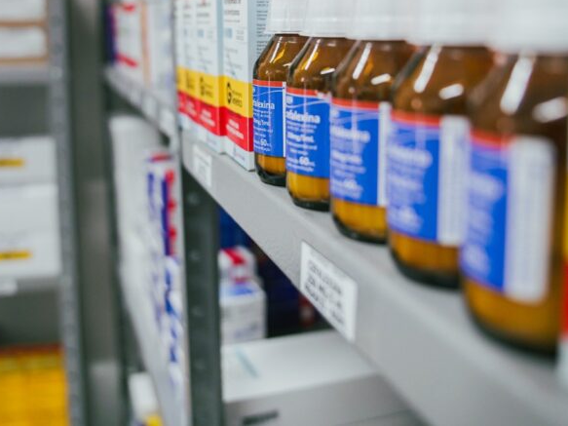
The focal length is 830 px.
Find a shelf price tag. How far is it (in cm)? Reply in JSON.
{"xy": [329, 290], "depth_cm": 35.4}
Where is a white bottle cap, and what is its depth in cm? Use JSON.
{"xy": [541, 2], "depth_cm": 25.8}
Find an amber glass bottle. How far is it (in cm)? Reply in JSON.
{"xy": [523, 157], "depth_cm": 25.5}
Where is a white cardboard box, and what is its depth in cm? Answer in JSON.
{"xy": [3, 161], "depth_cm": 122.4}
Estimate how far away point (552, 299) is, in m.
0.260
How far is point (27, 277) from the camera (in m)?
1.166
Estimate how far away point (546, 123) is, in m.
0.258
